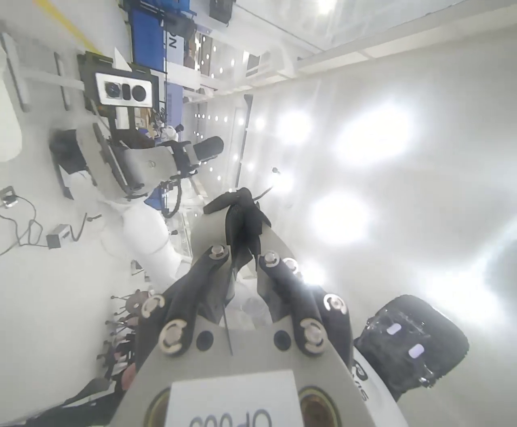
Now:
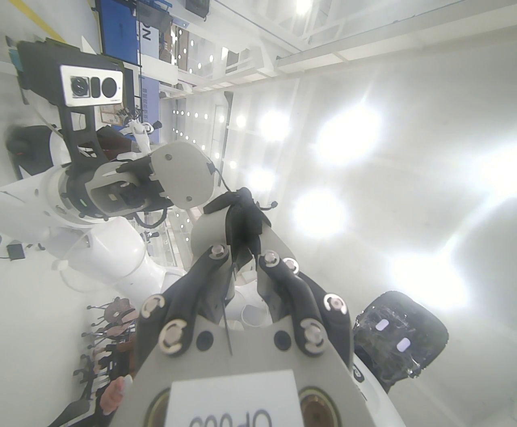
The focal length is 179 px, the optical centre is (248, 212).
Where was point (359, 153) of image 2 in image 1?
[383, 154]
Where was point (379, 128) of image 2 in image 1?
[407, 128]
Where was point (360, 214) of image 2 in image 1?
[383, 219]
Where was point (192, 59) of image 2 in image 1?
[214, 64]
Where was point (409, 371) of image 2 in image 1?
[422, 379]
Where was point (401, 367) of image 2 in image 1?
[413, 374]
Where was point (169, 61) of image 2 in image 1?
[192, 67]
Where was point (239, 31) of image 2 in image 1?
[260, 34]
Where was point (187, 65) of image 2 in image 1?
[209, 70]
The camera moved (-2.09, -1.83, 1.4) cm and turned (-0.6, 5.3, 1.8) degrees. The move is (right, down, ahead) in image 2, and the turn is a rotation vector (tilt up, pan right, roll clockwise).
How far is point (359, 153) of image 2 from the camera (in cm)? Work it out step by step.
Match in image 1: (383, 154)
Lens distortion: small
With the camera's turn undone = (383, 154) rotated by (0.6, -5.3, -1.8) degrees = (357, 152)
Shift in x = 357 - 359 = -2 px, too small to triangulate
Estimated depth ≈ 365.5 cm
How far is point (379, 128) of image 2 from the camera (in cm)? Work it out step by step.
Match in image 1: (407, 128)
Lens distortion: small
With the camera's turn undone = (407, 128) rotated by (0.6, -5.3, -1.8) degrees = (378, 127)
Shift in x = 378 - 379 = -1 px, too small to triangulate
Estimated depth ≈ 337.4 cm
